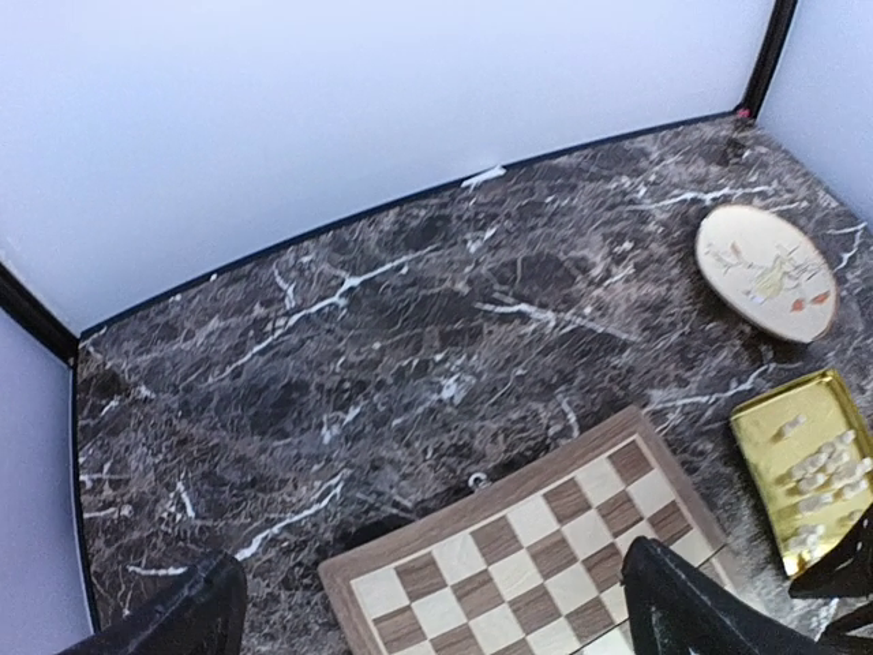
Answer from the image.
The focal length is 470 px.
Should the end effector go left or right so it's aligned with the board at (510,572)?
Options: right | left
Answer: right
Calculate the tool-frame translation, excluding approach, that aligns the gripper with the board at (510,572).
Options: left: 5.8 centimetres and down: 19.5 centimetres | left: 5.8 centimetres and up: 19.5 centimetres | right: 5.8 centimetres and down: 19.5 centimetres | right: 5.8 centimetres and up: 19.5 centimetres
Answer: right: 5.8 centimetres and down: 19.5 centimetres
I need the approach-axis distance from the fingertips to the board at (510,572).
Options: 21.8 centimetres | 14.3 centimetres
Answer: 14.3 centimetres
